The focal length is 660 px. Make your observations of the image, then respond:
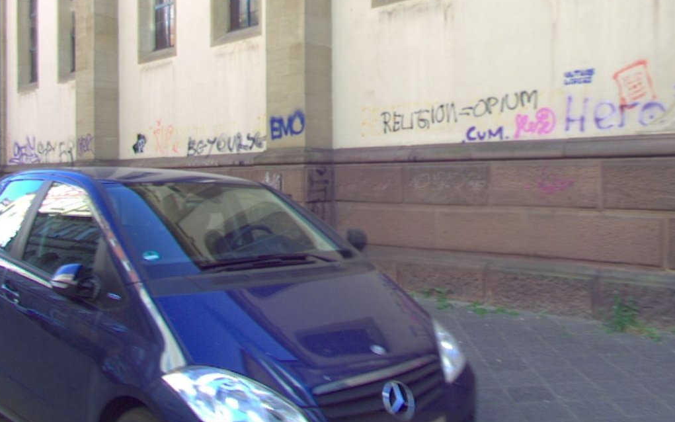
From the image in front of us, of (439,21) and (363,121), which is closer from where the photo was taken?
(439,21)

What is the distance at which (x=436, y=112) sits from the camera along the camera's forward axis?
24.8ft

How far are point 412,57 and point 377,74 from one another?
0.58 metres

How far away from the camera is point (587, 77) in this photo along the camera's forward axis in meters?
6.23

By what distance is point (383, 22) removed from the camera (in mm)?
8063

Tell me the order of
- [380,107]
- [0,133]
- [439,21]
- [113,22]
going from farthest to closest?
[0,133] → [113,22] → [380,107] → [439,21]

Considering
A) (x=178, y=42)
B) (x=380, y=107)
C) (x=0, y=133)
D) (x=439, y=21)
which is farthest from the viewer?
(x=0, y=133)

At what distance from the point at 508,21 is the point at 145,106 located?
764cm

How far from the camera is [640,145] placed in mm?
5823

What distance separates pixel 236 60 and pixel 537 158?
543 centimetres

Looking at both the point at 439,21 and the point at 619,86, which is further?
the point at 439,21

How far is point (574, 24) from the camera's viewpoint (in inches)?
248

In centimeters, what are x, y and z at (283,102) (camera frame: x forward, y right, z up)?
(876, -71, 140)

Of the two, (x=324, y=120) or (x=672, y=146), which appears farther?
(x=324, y=120)

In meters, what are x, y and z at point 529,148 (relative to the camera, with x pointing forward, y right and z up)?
(6.64, 1.98, 0.62)

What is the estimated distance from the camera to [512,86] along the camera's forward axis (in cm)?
682

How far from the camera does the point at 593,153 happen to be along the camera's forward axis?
610 centimetres

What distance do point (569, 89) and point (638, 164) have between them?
1048 mm

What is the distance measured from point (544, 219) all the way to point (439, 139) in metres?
1.64

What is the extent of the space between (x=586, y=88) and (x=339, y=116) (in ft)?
11.2

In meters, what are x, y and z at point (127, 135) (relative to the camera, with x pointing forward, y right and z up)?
(12.81, -3.99, 1.41)

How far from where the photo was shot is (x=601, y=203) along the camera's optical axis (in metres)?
6.05

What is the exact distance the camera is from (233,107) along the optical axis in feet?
34.0
